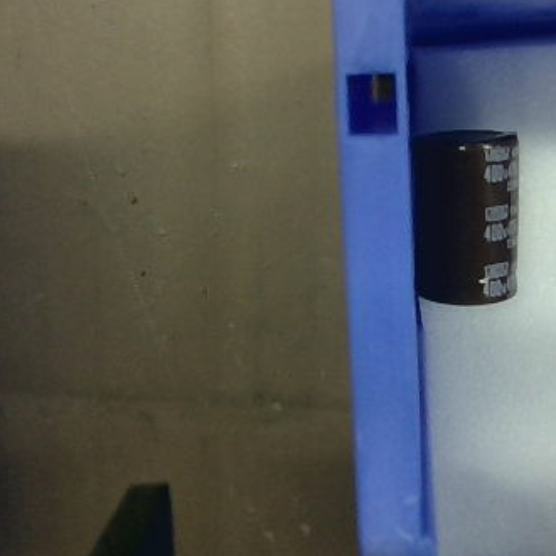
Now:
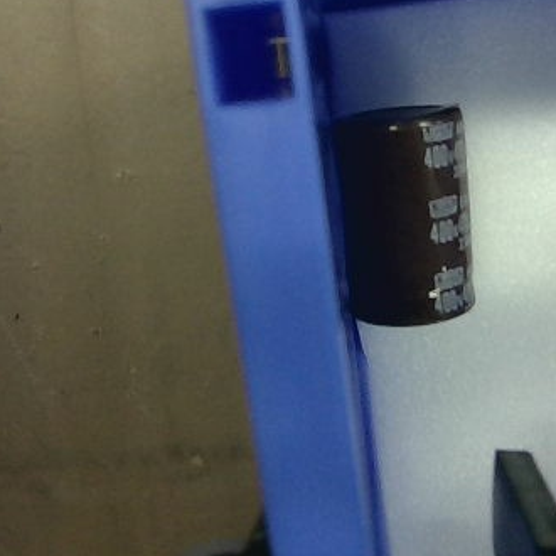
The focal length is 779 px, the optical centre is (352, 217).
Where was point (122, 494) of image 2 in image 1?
[212, 428]
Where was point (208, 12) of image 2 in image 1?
[348, 76]
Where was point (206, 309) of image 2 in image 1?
[295, 281]
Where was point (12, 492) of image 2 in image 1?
[125, 417]
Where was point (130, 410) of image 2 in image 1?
[226, 358]
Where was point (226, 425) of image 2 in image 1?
[303, 379]
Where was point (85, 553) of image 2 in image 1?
[178, 473]
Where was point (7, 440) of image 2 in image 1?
[125, 373]
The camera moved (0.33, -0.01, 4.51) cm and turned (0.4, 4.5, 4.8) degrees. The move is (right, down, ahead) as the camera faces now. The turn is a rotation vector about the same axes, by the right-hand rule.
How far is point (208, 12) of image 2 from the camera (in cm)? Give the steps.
Match in image 1: (348, 76)
Lens distortion: small
With the camera's turn undone = (348, 76) rotated by (-0.4, -4.5, -4.8) degrees = (275, 84)
Parallax in y = 84 - 12 = 72 px
Pixels from centre = 84 - 217 = -133 px
Depth = (focal length × move down - pixels from centre × move ahead) / parallax = (779 × (-0.01) - (-133) × 4.51) / 72 = (-7.79 - (-599.83)) / 72 = 592.04 / 72 = 8.2 cm
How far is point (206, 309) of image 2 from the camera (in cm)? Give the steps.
Match in image 1: (295, 281)
Lens distortion: small
With the camera's turn undone = (295, 281) rotated by (-0.4, -4.5, -4.8) degrees = (239, 294)
Parallax in x = 239 - 206 = 33 px
Pixels from centre = 239 - 352 = -113 px
Depth = (focal length × move right - pixels from centre × move ahead) / parallax = (779 × 0.33 - (-113) × 4.51) / 33 = (257.07 - (-509.63)) / 33 = 766.7 / 33 = 23.2 cm
